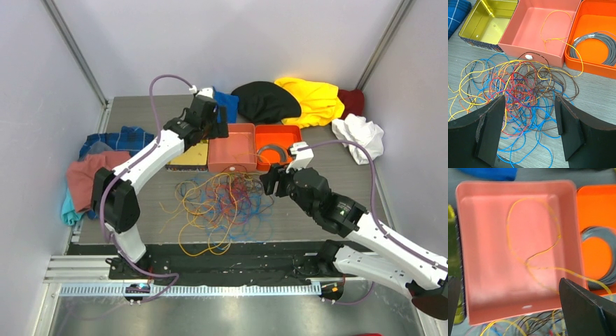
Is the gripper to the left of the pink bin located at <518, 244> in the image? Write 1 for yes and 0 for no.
1
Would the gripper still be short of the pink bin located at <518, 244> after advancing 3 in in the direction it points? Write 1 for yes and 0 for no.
1
